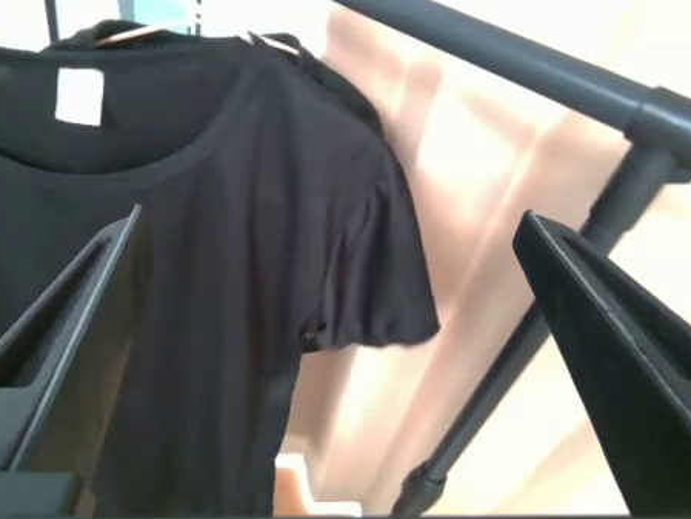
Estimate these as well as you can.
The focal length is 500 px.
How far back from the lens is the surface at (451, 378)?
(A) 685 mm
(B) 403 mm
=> (A) 685 mm
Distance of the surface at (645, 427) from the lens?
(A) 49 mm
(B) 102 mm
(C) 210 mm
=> (B) 102 mm
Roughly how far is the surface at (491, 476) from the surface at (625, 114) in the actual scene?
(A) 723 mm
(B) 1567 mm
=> (A) 723 mm
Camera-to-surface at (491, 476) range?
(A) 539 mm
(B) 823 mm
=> (B) 823 mm
